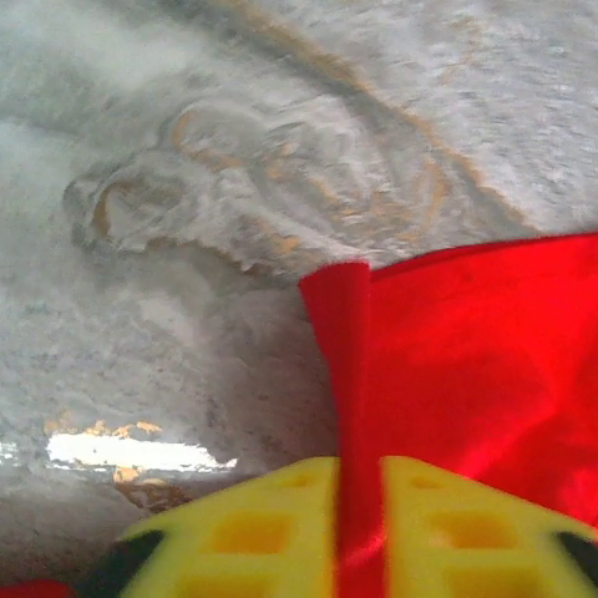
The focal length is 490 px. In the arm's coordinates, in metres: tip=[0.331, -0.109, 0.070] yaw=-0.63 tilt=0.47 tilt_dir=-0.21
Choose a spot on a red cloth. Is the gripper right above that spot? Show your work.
Red cloth: at (486, 361)
Where the gripper would land: (276, 374)
Error right in the picture ≈ 0.071 m
Error up in the picture ≈ -0.006 m (as if seen from straight overhead; perspective puts the point's pixel above the landing spot)
Picture right, in the arm's axes = (cos(yaw), sin(yaw)) = (cos(-0.63), sin(-0.63)) = (0.808, -0.589)
Picture up, in the arm's axes = (-sin(yaw), cos(yaw)) = (0.589, 0.808)
Move = error right * picture right + error up * picture up = 0.071 * (0.808, -0.589) + (-0.006) * (0.589, 0.808) = (0.054, -0.047) m
New position = tip + move = (0.331, -0.109) + (0.054, -0.047) = (0.385, -0.156) m
Distance to move = sqrt(0.054^2 + (-0.047)^2) = 0.072 m
Lined up (within 0.02 m)? 0.072 >= 0.02, so no
